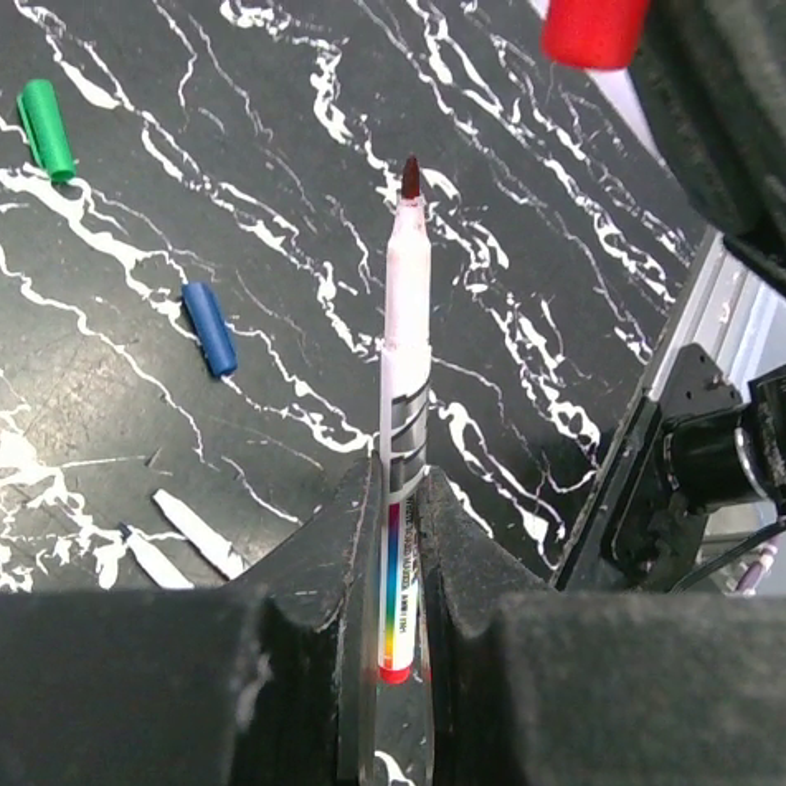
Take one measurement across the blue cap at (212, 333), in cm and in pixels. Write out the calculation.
Actual span ≈ 4.3 cm
Opposite edges: (192, 283), (229, 375)
Apparent span = sqrt((229 - 192)^2 + (375 - 283)^2) = 99 px
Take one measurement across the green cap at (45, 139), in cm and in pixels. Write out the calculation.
Actual span ≈ 4.4 cm
Opposite edges: (30, 82), (58, 184)
Apparent span = sqrt((58 - 30)^2 + (184 - 82)^2) = 106 px
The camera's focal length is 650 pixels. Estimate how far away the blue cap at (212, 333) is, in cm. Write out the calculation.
Depth = focal length * actual span / apparent span = 650 * 4.3 / 99 = 28.2 cm
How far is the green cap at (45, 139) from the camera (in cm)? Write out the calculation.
Depth = focal length * actual span / apparent span = 650 * 4.4 / 106 = 27.0 cm
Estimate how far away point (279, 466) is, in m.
0.29
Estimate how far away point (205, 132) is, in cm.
31.7
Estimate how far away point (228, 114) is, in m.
0.33
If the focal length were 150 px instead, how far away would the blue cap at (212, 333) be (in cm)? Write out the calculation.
Depth = focal length * actual span / apparent span = 150 * 4.3 / 99 = 6.5 cm
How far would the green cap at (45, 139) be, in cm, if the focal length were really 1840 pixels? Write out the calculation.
Depth = focal length * actual span / apparent span = 1840 * 4.4 / 106 = 76.4 cm
